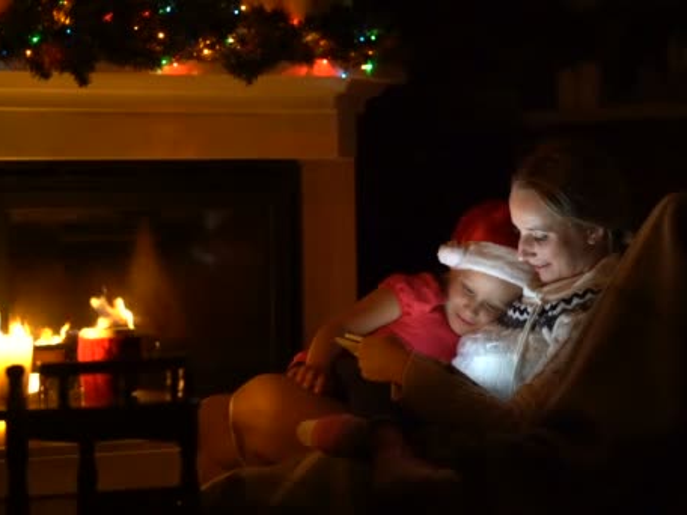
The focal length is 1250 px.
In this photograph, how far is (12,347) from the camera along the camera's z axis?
8.77 feet

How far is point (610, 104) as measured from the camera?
4129 millimetres

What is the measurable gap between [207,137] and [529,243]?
1095mm

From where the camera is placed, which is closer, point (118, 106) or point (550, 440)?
point (550, 440)

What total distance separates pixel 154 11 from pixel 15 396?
1016mm

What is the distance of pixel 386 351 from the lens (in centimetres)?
209

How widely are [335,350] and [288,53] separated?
2.47 ft

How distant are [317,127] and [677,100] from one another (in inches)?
63.3

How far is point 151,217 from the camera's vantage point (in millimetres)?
3027

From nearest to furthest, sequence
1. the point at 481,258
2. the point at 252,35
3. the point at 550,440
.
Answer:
the point at 550,440 → the point at 481,258 → the point at 252,35

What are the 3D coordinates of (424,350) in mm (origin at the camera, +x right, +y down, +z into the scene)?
(157, 181, 2430)

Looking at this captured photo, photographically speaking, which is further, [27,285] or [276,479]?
[27,285]

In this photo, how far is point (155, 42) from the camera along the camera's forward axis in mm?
2673

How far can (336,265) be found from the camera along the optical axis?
3090 millimetres

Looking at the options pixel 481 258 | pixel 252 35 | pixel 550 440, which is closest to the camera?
pixel 550 440

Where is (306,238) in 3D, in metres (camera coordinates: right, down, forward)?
(-0.09, -0.05, 3.07)

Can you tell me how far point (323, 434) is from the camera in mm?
1963

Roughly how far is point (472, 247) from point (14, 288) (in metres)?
1.22

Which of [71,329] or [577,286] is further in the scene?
[71,329]

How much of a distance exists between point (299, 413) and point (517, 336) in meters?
0.41

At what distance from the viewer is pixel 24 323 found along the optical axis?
2.95 m

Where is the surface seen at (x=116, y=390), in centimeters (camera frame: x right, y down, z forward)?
(-40, 23, 219)

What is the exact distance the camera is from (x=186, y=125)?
9.66 feet
